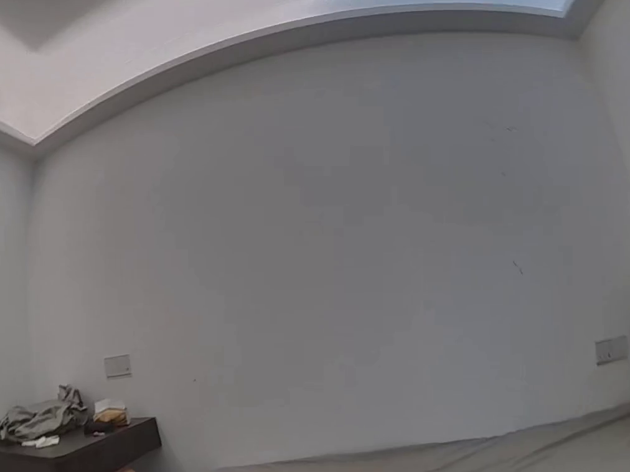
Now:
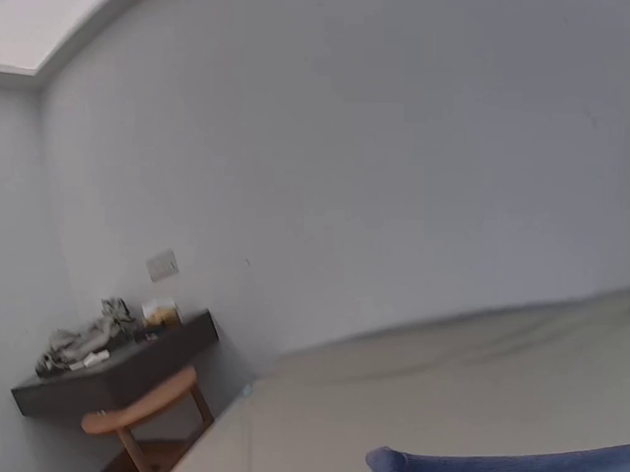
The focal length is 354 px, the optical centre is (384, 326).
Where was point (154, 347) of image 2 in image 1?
[100, 443]
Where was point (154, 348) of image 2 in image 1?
[100, 444]
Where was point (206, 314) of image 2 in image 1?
[152, 421]
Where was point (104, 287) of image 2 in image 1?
[63, 375]
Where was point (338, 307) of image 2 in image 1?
[272, 433]
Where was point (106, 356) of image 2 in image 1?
[55, 441]
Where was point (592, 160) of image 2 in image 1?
[515, 305]
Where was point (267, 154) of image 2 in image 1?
[221, 283]
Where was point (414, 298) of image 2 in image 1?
[342, 431]
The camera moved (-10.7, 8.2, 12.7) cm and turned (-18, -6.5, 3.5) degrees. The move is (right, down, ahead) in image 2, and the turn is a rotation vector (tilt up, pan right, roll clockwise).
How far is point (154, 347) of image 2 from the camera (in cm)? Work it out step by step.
In image 1: (100, 443)
Lens distortion: too large to triangulate
Depth by eye ≈ 105.6 cm
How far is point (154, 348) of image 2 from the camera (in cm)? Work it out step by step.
In image 1: (100, 444)
Lens distortion: too large to triangulate
Depth by eye ≈ 105.6 cm
